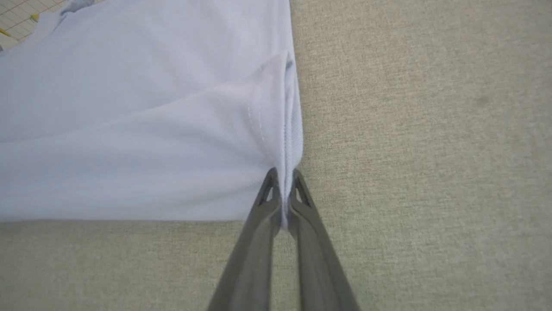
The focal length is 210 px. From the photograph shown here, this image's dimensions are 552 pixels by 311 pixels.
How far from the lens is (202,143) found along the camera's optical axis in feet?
0.479

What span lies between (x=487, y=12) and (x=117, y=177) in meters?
0.305

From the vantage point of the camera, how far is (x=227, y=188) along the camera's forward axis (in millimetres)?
140

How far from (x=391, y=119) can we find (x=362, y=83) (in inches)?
1.28

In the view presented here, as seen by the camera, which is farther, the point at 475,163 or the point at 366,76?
the point at 366,76

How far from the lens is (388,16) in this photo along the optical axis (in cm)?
16.2

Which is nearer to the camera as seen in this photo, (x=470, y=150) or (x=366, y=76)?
(x=470, y=150)

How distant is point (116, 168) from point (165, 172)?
0.043 metres

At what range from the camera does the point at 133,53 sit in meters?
0.204

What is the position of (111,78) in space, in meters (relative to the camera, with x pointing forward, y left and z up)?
(0.201, 0.159, 0.073)

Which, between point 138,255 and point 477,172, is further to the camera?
point 138,255

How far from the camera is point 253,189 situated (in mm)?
135

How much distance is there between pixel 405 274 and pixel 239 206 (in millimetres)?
104

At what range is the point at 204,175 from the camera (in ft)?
0.484

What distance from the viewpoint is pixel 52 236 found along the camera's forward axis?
0.590 ft

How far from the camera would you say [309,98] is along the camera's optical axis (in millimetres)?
155

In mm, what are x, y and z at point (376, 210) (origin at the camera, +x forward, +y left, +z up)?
(128, -60, -34)

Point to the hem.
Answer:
[286,142]
